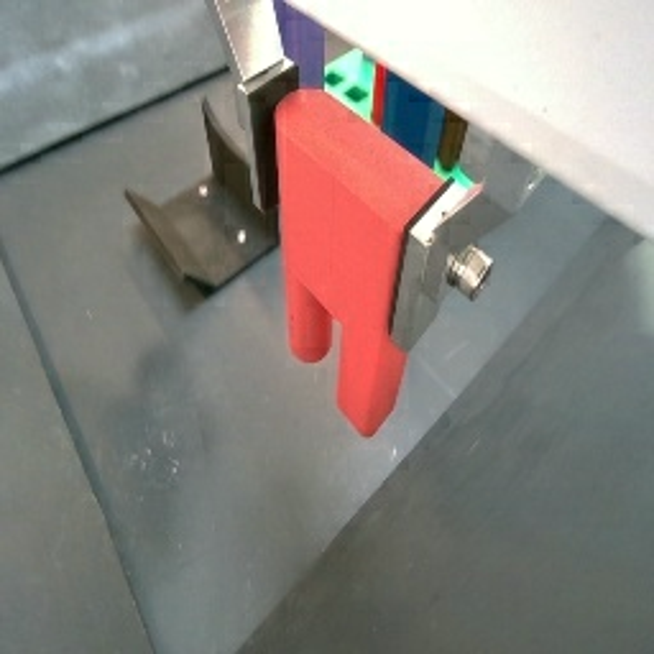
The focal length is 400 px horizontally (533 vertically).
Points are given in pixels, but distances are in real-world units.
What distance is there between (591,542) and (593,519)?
0.011 meters

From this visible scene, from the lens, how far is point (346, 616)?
0.674 ft

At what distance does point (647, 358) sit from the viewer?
227 millimetres

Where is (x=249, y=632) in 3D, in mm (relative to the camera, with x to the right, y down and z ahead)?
(-44, 144, 248)

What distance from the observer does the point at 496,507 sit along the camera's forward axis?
0.677 feet

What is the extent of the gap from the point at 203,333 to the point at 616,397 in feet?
1.001

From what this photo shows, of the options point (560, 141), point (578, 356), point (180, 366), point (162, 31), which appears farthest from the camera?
point (162, 31)

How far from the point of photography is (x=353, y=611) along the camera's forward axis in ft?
0.674

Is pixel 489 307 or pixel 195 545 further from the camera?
pixel 489 307

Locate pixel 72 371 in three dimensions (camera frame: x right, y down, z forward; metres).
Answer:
(-0.212, 0.029, 0.340)

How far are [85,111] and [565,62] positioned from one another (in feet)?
1.950

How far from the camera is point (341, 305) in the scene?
0.497 feet

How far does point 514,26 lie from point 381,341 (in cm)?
8.8

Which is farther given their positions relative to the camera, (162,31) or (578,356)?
(162,31)

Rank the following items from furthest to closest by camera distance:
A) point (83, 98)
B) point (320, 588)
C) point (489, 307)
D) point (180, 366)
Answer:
point (83, 98) → point (489, 307) → point (180, 366) → point (320, 588)

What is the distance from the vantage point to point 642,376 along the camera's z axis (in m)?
0.219

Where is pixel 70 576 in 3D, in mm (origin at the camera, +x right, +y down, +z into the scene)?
(-147, 110, 233)

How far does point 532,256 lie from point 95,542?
0.426 metres

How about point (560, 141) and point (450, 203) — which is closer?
point (560, 141)

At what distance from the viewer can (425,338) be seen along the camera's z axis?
357 millimetres

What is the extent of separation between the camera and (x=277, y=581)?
0.859ft

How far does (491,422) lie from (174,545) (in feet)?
0.735

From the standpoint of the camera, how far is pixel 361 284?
0.135m
